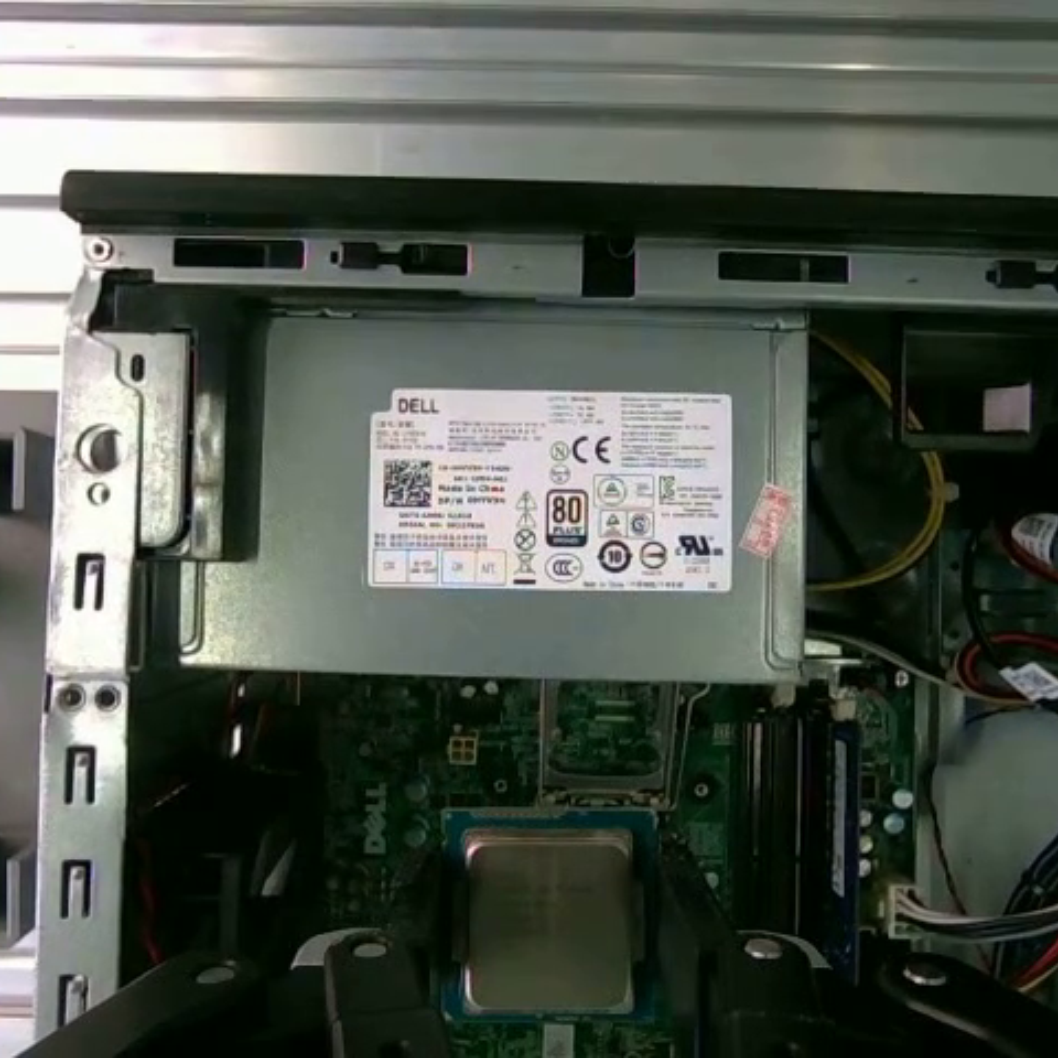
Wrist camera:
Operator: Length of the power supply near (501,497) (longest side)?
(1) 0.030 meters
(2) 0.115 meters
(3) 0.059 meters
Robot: 2
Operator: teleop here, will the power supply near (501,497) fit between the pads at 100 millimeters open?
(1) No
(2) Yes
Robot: 2
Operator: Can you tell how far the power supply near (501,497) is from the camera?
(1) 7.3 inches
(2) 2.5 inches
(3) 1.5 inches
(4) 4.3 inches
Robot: 1
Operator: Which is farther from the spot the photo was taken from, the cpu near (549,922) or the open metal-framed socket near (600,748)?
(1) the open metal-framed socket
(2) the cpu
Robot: 1
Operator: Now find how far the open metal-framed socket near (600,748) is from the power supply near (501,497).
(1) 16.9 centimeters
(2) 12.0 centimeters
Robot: 1
